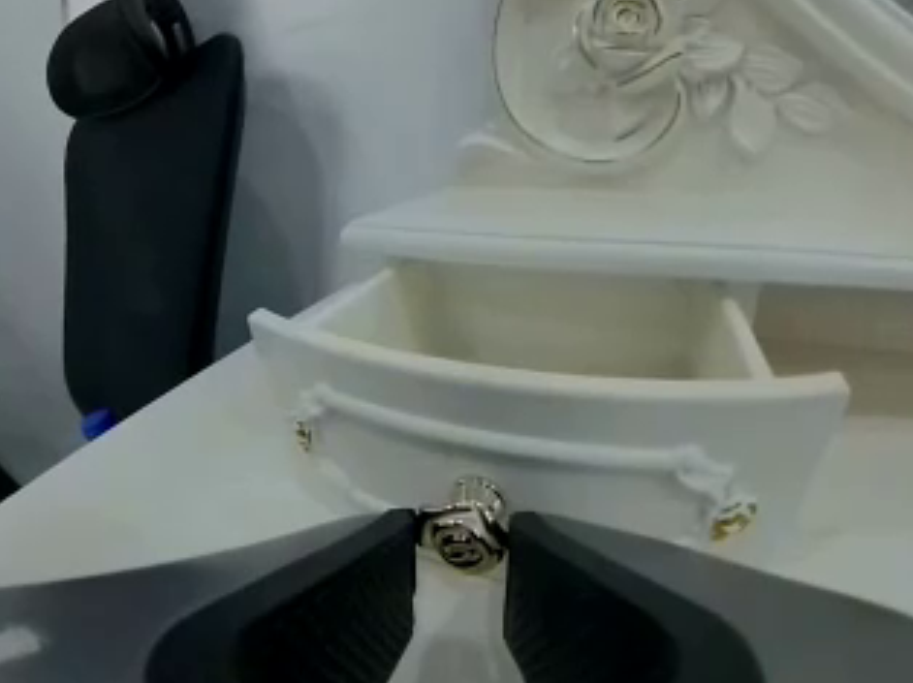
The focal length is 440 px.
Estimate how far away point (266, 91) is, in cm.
44.2
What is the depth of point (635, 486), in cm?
9.8
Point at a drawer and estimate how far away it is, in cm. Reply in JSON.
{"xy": [629, 405], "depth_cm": 9.5}
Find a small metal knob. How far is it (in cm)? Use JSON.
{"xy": [466, 533], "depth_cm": 8.9}
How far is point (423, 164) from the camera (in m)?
0.396
